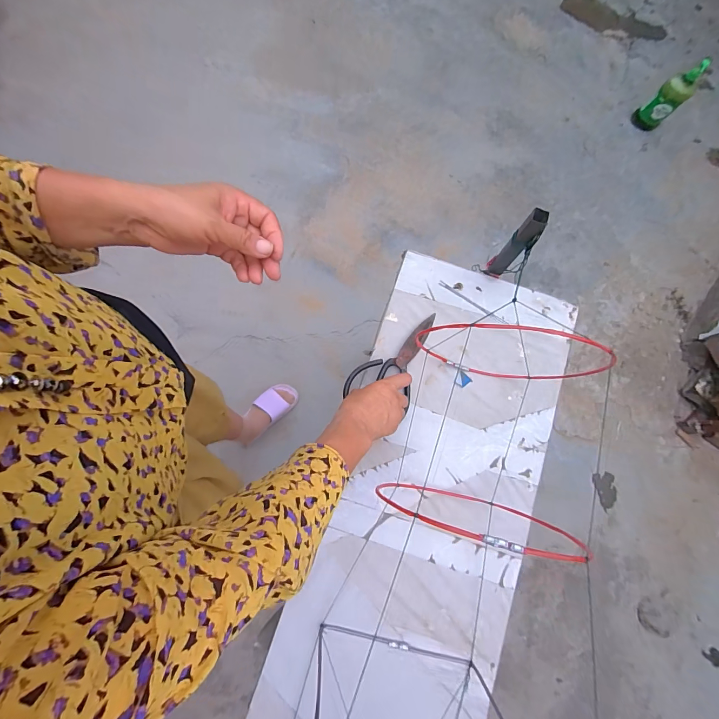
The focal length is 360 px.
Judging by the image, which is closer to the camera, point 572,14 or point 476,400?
point 476,400

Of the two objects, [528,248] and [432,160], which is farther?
[432,160]

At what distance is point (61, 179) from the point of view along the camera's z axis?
275 millimetres

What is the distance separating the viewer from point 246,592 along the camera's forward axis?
0.232m

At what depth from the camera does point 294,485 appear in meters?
0.318

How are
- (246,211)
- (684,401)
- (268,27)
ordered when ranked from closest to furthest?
1. (246,211)
2. (684,401)
3. (268,27)

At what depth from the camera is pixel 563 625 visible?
3.654ft

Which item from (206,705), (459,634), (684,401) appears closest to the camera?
(459,634)

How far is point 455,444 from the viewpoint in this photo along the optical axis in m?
0.540

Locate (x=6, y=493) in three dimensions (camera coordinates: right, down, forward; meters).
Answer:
(-0.176, 0.067, 0.178)

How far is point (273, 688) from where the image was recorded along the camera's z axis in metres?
0.470

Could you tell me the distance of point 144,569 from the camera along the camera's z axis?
0.201 meters

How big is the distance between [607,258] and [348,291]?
1023mm

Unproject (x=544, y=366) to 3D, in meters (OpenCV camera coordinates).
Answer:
(0.291, 0.011, 0.563)

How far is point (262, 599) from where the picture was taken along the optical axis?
245mm

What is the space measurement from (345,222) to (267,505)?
1258 millimetres

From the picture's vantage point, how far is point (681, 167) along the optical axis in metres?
1.516

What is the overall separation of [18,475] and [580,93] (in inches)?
84.96

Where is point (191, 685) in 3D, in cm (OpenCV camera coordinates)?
(-9.6, 18.7, 20.5)

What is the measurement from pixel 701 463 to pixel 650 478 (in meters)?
0.192

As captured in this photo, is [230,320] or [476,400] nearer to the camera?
[476,400]

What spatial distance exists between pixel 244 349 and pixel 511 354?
928 mm

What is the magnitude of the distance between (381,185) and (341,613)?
1.387 m
